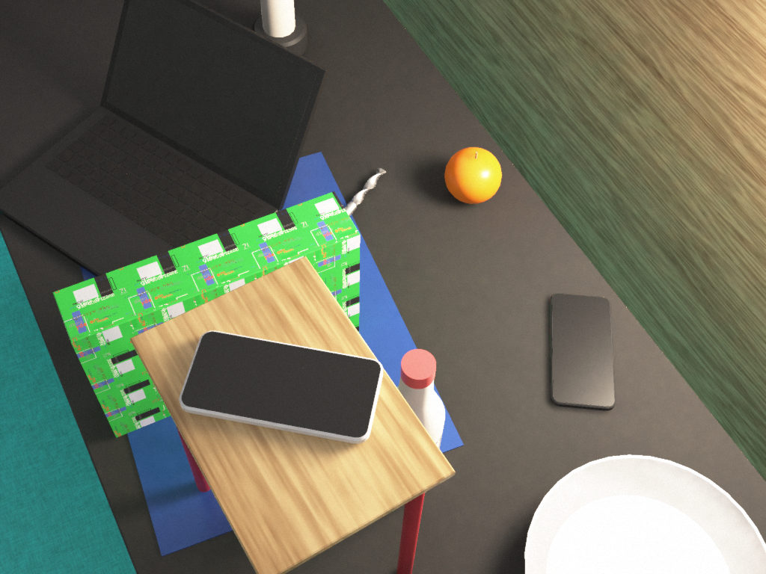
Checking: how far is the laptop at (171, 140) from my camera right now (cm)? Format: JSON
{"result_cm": 123.9}
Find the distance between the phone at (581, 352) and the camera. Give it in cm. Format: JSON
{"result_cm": 109.3}
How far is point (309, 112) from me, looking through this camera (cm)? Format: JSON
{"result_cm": 113.4}
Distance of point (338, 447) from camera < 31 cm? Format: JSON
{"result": false}
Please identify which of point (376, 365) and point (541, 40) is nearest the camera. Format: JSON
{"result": "point (376, 365)"}
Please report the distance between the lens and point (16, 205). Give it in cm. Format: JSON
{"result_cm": 118.2}
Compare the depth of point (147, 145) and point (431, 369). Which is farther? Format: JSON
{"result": "point (147, 145)"}
